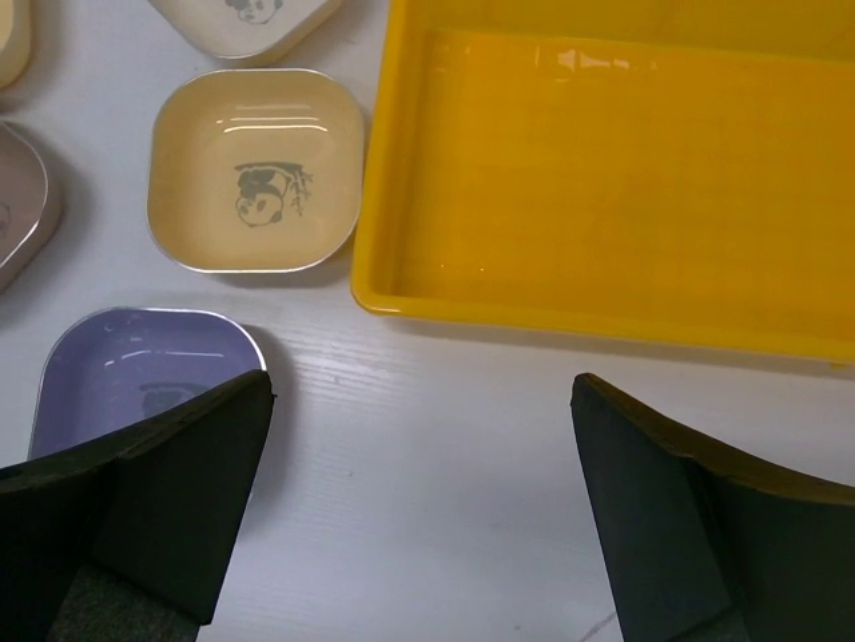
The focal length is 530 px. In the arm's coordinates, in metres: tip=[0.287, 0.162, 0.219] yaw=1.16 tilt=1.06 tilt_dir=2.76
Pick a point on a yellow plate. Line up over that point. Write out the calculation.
Yellow plate: pixel (648, 186)
Spot straight below the gripper: (449, 404)
Gap right in the image ≈ 0.141 m
Gap up in the image ≈ 0.152 m
Image right, in the arm's axes = (cos(yaw), sin(yaw)) = (cos(1.16), sin(1.16)) = (0.399, 0.917)
Image up, in the arm's axes = (-sin(yaw), cos(yaw)) = (-0.917, 0.399)
Move = gap right * image right + gap up * image up = 0.141 * (0.399, 0.917) + 0.152 * (-0.917, 0.399) = (-0.083, 0.190) m
Goal = tip + move = (0.287, 0.162) + (-0.083, 0.190) = (0.204, 0.352) m
Length of the move = sqrt((-0.083)^2 + 0.190^2) = 0.207 m
Lined up before moving (within 0.02 m)? 0.207 >= 0.02, so no
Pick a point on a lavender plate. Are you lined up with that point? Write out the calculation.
Lavender plate: pixel (126, 364)
Spot straight below the gripper: (449, 404)
Gap right in the image ≈ -0.220 m
Gap up in the image ≈ 0.025 m
Image right, in the arm's axes = (cos(yaw), sin(yaw)) = (cos(1.16), sin(1.16)) = (0.399, 0.917)
Image up, in the arm's axes = (-sin(yaw), cos(yaw)) = (-0.917, 0.399)
Move = gap right * image right + gap up * image up = -0.220 * (0.399, 0.917) + 0.025 * (-0.917, 0.399) = (-0.111, -0.192) m
Goal = tip + move = (0.287, 0.162) + (-0.111, -0.192) = (0.176, -0.030) m
Length of the move = sqrt((-0.111)^2 + (-0.192)^2) = 0.222 m
Lined up (within 0.02 m)? 0.222 >= 0.02, so no
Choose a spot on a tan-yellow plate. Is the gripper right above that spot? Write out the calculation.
Tan-yellow plate: pixel (259, 147)
Spot straight below the gripper: (449, 404)
Gap right in the image ≈ -0.139 m
Gap up in the image ≈ 0.184 m
Image right, in the arm's axes = (cos(yaw), sin(yaw)) = (cos(1.16), sin(1.16)) = (0.399, 0.917)
Image up, in the arm's axes = (-sin(yaw), cos(yaw)) = (-0.917, 0.399)
Move = gap right * image right + gap up * image up = -0.139 * (0.399, 0.917) + 0.184 * (-0.917, 0.399) = (-0.224, -0.054) m
Goal = tip + move = (0.287, 0.162) + (-0.224, -0.054) = (0.063, 0.108) m
Length of the move = sqrt((-0.224)^2 + (-0.054)^2) = 0.230 m
Lined up (within 0.02 m)? 0.230 >= 0.02, so no
